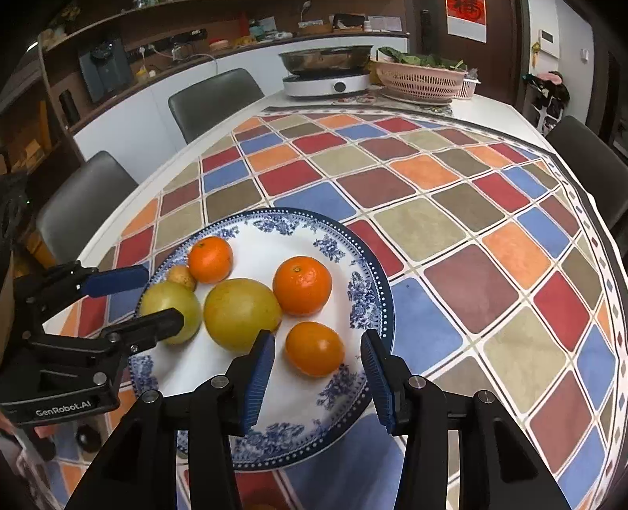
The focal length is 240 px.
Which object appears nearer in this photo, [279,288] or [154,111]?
[279,288]

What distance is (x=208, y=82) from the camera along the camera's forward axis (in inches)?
24.99

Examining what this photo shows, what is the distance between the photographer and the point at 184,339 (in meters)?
0.156

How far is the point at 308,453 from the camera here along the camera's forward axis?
0.098 metres

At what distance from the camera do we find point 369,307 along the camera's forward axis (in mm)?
154

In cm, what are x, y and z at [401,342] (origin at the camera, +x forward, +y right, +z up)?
(14.6, 5.8, -5.7)

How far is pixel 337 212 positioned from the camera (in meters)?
0.236

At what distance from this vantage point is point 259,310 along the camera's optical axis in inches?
5.21

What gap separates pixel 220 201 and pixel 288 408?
24.8 centimetres

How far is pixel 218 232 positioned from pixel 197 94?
0.711 m

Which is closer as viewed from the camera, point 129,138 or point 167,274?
point 167,274

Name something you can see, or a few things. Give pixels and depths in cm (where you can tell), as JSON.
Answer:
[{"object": "pan", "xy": [328, 73], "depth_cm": 49.2}, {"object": "large yellow-green fruit", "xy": [167, 303]}, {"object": "small orange", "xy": [314, 348], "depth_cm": 12.6}, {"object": "checked tablecloth", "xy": [452, 220], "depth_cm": 21.0}, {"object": "blue-and-white plate", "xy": [369, 283], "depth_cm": 16.5}]

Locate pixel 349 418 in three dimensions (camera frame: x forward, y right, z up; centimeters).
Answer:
(10.8, 1.9, -8.7)

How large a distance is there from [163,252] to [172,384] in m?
0.157

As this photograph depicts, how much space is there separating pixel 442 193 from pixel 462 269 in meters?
0.104

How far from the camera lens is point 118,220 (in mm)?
326

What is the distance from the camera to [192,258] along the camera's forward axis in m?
0.183

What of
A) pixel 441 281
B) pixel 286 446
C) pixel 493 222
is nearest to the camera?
pixel 286 446
